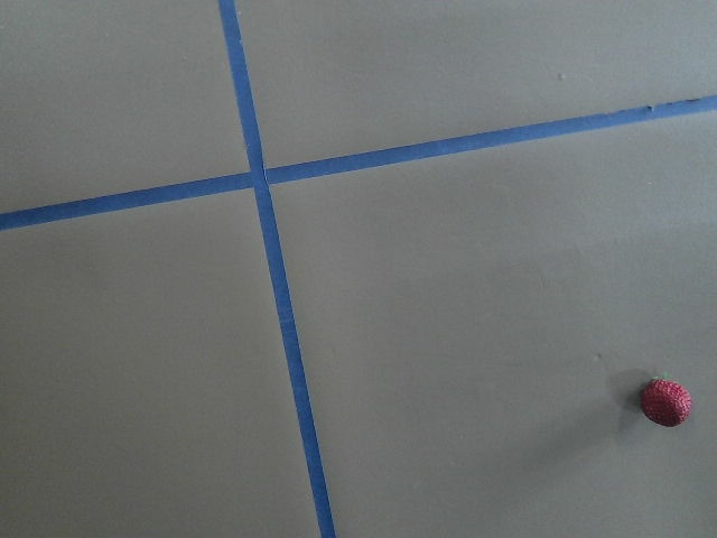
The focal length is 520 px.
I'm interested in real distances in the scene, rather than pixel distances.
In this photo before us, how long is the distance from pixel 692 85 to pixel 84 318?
16.84 inches

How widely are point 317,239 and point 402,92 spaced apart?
0.109 meters

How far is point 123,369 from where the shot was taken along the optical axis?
331mm

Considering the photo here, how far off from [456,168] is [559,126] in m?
0.075

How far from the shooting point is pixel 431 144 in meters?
0.338

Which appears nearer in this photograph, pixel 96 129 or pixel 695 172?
pixel 96 129

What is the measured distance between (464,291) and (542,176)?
0.093m

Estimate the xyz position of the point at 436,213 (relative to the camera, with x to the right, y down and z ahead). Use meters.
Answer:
(0.051, -0.038, 0.342)

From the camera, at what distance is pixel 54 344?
1.069 feet

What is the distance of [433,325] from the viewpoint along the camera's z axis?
34.7 centimetres

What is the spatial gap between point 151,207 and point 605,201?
11.68 inches

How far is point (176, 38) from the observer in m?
0.319

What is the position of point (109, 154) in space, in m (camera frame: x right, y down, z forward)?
(-0.154, -0.073, 0.320)

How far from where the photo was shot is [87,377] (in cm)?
32.9

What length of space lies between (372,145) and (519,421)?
212 millimetres

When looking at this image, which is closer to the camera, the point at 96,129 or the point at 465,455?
the point at 96,129

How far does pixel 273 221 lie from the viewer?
333 mm

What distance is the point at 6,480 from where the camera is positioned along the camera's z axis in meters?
0.329

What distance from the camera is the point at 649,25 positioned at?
0.345m

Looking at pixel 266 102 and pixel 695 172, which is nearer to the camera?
pixel 266 102

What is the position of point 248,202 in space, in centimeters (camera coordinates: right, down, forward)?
(-7.0, -4.4, 33.0)
